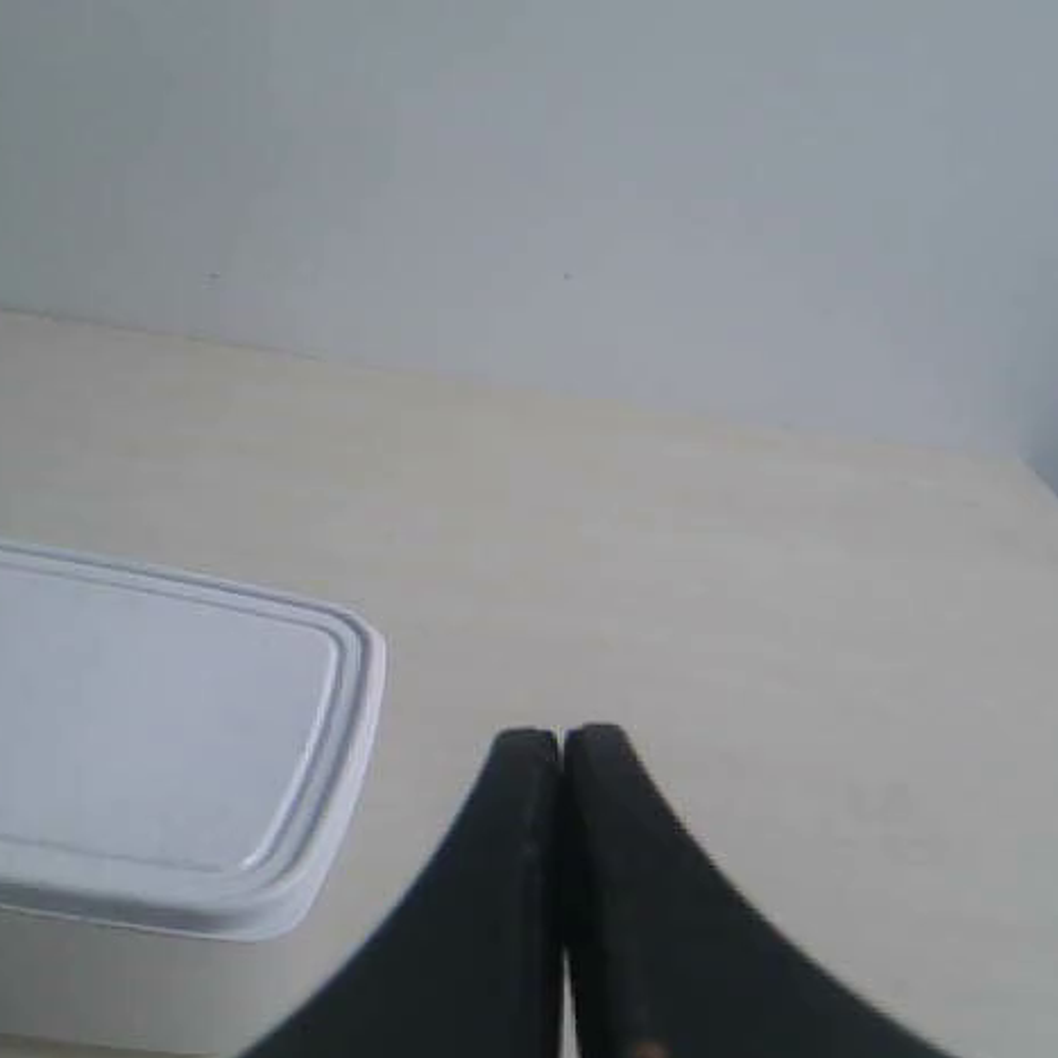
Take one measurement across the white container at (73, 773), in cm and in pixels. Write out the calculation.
Real span ≈ 13.8 cm
Edge pixels: (32, 1034), (110, 562)
Span in the image = √((110 − 32)² + (1034 − 562)²) = 478 px
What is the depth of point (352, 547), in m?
0.524
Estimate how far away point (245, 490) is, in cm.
55.1
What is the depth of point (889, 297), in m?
0.699
